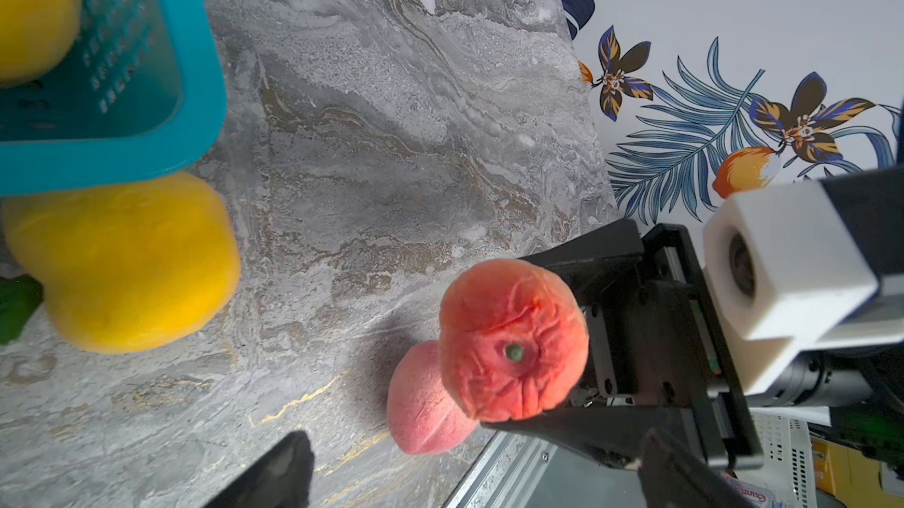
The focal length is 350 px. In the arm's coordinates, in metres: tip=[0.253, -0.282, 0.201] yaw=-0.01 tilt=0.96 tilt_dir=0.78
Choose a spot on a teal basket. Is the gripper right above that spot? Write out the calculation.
Teal basket: at (122, 117)
Spot straight below the gripper: (275, 371)
Error right in the picture ≈ -0.082 m
Error up in the picture ≈ 0.119 m
Picture right, in the arm's axes = (cos(yaw), sin(yaw)) = (cos(-0.01), sin(-0.01)) = (1.000, -0.010)
Picture up, in the arm's axes = (-sin(yaw), cos(yaw)) = (0.010, 1.000)
Move = error right × picture right + error up × picture up = -0.082 × (1.000, -0.010) + 0.119 × (0.010, 1.000) = (-0.081, 0.120) m
Target = tip + move = (0.253, -0.282) + (-0.081, 0.120) = (0.172, -0.162) m
Distance to move = √((-0.081)² + 0.120²) = 0.145 m
Lined up (within 0.02 m)? 0.145 ≥ 0.02, so no
